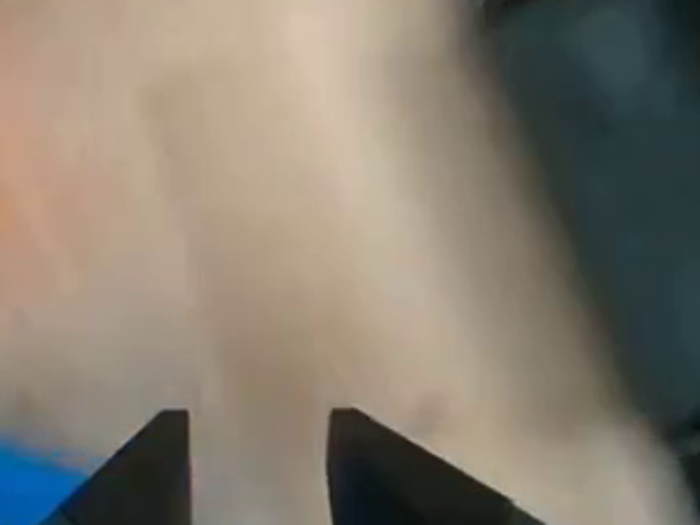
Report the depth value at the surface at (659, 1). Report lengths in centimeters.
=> 23.9 cm
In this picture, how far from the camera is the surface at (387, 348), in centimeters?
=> 23.2 cm
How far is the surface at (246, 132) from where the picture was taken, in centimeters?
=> 23.1 cm
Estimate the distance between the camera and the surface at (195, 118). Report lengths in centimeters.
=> 23.0 cm
